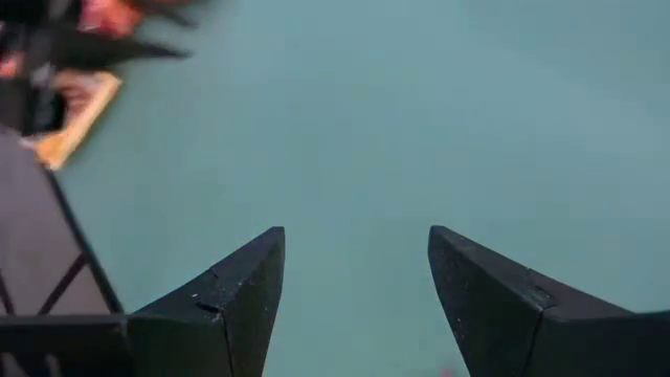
Work out which of the point at (353, 36) and the point at (150, 22) is closer to the camera. -> Looks like the point at (353, 36).
Is the point at (22, 308) less than 4400 mm away from where the picture was taken? -> yep
Please report the distance between the lens and the point at (250, 250). (in mm) -> It's about 87 mm away.
What is the Euclidean distance between the point at (517, 100) and the point at (250, 250) (mm)? -> I get 192 mm.
I want to know how far the point at (478, 56) is from the camera. (in mm) -> It's roughly 219 mm from the lens.
What's the distance between the point at (150, 22) and the point at (353, 36) (mm)? -> 243 mm
